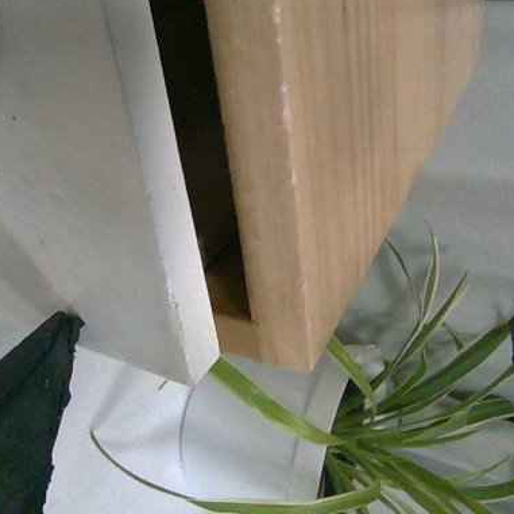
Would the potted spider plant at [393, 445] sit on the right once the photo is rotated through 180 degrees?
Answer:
no
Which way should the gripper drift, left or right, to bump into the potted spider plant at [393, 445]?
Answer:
right
